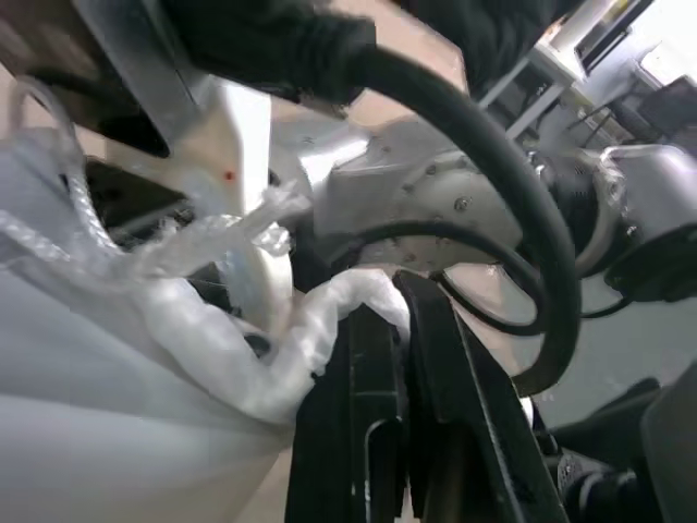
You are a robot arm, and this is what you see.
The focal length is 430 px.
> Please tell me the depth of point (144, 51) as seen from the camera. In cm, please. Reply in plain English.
Point (144, 51) is at a depth of 6.7 cm.
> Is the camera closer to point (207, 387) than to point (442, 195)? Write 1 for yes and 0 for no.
1
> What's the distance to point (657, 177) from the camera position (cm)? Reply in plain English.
Looking through the camera, point (657, 177) is about 18.6 cm away.
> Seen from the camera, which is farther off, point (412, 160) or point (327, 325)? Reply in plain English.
Of point (412, 160) and point (327, 325), the one sitting further away is point (412, 160).
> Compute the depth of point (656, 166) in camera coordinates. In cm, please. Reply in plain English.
Point (656, 166) lies at roughly 18.8 cm from the camera.
